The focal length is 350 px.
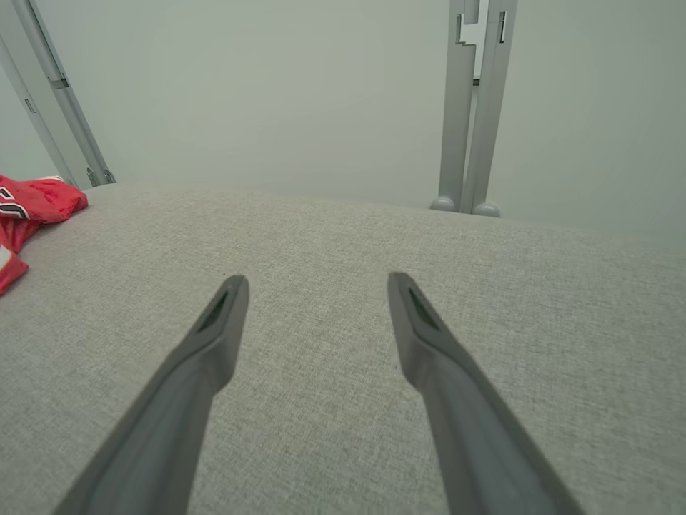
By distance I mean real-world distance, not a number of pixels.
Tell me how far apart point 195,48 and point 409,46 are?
0.424 metres

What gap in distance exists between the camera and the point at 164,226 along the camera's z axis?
0.333 meters

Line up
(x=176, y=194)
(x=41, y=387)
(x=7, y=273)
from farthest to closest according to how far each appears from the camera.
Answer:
1. (x=176, y=194)
2. (x=7, y=273)
3. (x=41, y=387)

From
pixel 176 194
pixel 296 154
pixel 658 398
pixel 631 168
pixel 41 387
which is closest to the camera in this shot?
pixel 658 398

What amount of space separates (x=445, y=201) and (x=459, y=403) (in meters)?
0.576

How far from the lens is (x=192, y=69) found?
2.257ft

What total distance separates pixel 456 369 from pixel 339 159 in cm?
61.7

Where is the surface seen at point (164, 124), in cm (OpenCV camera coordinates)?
(-42.7, -32.1, 80.7)

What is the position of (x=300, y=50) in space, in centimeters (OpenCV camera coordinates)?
(-7.0, -34.3, 57.9)

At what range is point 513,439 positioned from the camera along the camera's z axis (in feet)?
0.216

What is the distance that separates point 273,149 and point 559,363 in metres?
0.648

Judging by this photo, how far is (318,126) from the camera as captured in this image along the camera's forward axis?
2.105 ft

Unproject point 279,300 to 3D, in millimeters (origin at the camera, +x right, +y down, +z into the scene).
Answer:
(-40, 27, 224)

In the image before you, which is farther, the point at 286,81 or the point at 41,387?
the point at 286,81

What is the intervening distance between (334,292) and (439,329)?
0.139m

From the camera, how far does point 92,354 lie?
197 millimetres

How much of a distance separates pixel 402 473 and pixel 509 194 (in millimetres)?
518

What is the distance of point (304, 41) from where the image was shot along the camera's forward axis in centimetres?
56.9

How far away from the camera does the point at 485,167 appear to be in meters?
0.560

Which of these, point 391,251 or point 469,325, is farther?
point 391,251

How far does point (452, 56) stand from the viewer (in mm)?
499

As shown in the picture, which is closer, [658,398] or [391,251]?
[658,398]

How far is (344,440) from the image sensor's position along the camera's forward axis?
14.8 centimetres
